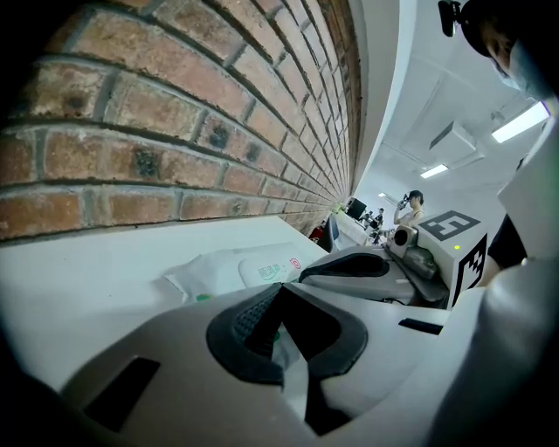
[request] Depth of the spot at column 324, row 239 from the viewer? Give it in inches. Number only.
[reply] 32.6
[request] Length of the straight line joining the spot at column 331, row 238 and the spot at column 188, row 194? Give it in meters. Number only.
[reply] 0.779
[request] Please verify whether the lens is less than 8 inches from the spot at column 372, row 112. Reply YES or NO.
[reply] NO.
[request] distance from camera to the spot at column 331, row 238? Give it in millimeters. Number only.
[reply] 784
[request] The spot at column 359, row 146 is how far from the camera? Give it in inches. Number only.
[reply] 40.2
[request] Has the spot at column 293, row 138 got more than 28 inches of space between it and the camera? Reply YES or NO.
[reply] NO.
